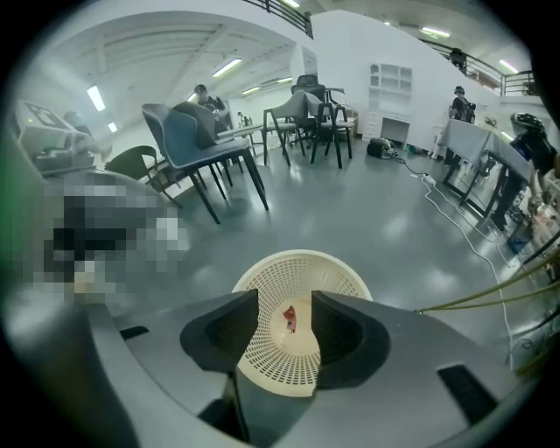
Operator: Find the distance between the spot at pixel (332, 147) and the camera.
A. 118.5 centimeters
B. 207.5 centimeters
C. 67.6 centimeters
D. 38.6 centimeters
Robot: B. 207.5 centimeters
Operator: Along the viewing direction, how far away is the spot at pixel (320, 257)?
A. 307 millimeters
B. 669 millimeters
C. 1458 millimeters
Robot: A. 307 millimeters
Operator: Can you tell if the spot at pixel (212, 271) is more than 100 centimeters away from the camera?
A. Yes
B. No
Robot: B. No
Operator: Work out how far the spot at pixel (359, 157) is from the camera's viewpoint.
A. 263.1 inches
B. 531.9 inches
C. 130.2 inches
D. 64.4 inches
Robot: D. 64.4 inches
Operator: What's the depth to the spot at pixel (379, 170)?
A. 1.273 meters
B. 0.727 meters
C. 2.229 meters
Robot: A. 1.273 meters
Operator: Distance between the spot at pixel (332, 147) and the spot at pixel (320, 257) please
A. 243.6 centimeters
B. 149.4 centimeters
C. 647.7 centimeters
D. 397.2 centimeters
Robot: A. 243.6 centimeters
